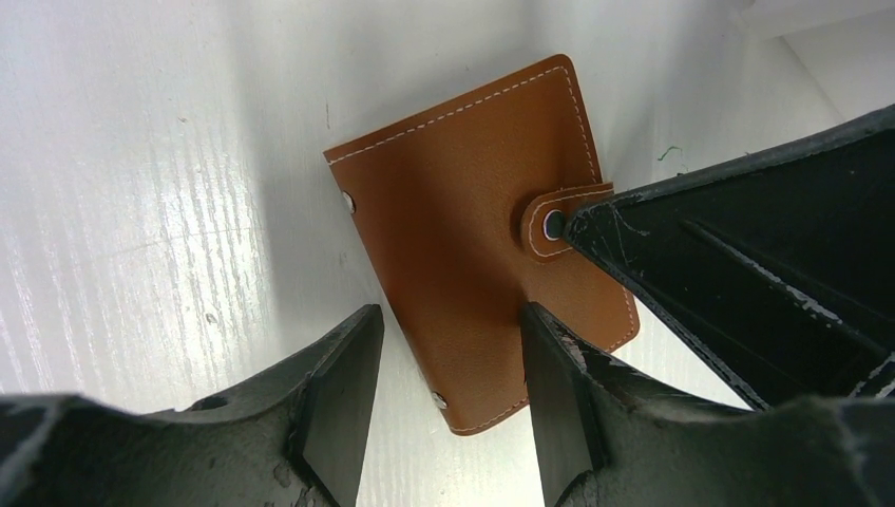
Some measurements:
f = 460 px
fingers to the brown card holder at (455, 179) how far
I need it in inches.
1.7 inches.
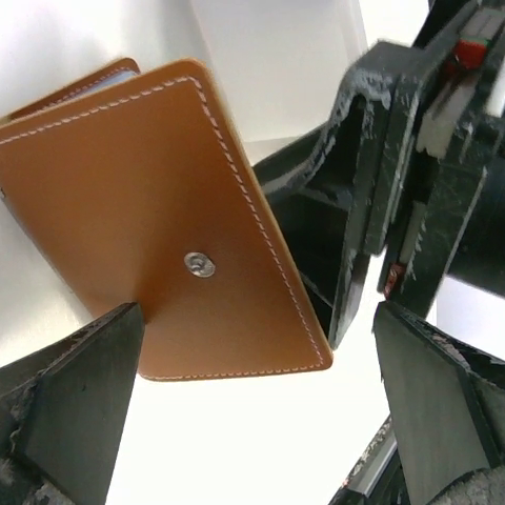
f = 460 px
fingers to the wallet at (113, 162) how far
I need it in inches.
2.6 inches.
